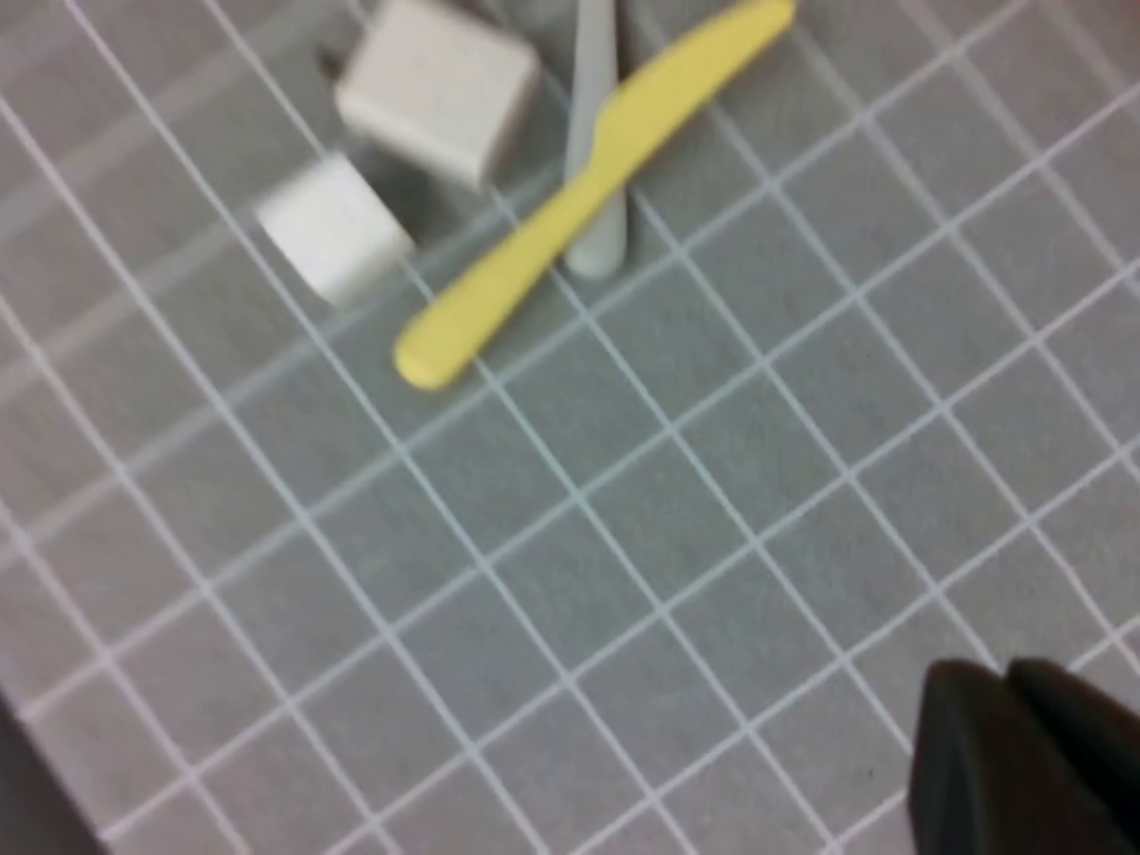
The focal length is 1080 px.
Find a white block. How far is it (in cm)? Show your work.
Location: (437, 84)
Edges: (360, 48), (515, 125)
Size in the image = √((515 - 360)² + (125 - 48)²) = 173 px
True size ≈ 5.4 cm
Depth = focal length × true size / size in the image = 1080 × 5.4 / 173 = 33.7 cm
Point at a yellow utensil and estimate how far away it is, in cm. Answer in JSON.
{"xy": [440, 339], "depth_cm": 36.3}
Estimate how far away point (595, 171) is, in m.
0.363
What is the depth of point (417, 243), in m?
0.372
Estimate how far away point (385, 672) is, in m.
0.370
